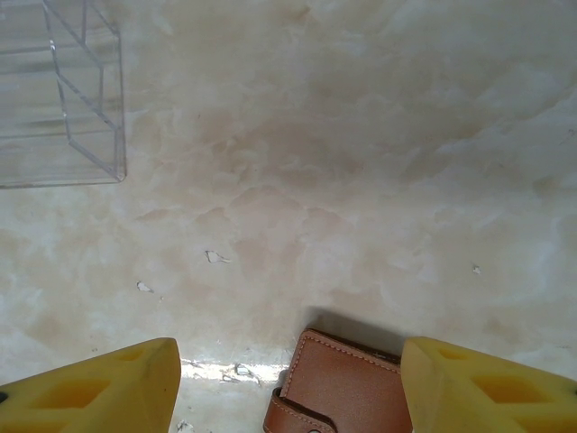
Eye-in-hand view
The card holder at pixel (347, 383) vs the point at (123, 280): is the first one farther from the camera? Return a boolean.
Answer:
false
The point at (550, 344) vs the point at (133, 338): is the first one farther from the camera? Return a boolean.
Answer:
false
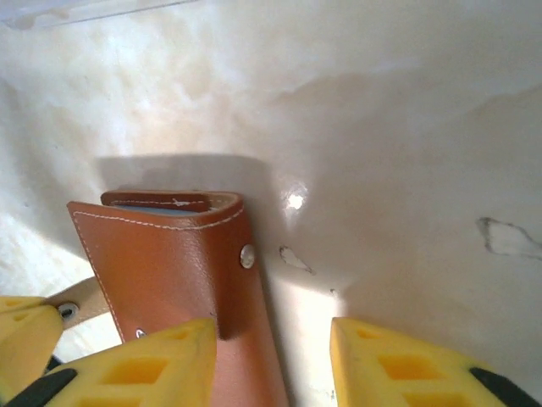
The point at (83, 235) vs the point at (267, 74): is the first one farther from the camera? Return a boolean.
Answer:
true
